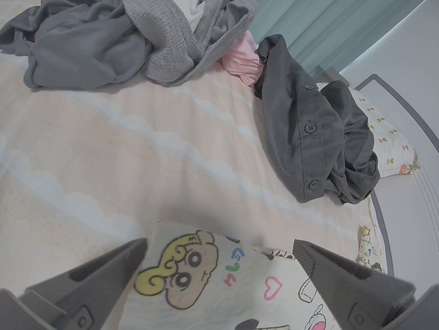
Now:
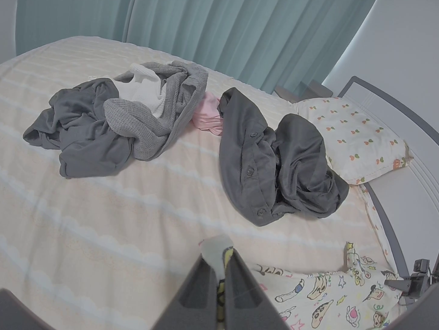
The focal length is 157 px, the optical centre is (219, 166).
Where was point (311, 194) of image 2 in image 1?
[356, 175]
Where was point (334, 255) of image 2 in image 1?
[353, 246]
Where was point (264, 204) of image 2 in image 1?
[320, 174]
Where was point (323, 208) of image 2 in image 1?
[361, 193]
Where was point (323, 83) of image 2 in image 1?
[341, 73]
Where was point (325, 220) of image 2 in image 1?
[347, 207]
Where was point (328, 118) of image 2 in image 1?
hidden
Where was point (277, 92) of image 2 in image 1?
hidden
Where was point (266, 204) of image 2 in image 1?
[321, 175]
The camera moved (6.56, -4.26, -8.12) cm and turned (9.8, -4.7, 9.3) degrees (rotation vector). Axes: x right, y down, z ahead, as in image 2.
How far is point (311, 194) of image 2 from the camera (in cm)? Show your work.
Match in image 1: (356, 175)
Lens distortion: too large to triangulate
Depth ≈ 25.8 cm
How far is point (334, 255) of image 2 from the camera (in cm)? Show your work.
Match in image 1: (353, 246)
Lens distortion: too large to triangulate
Depth ≈ 26.3 cm
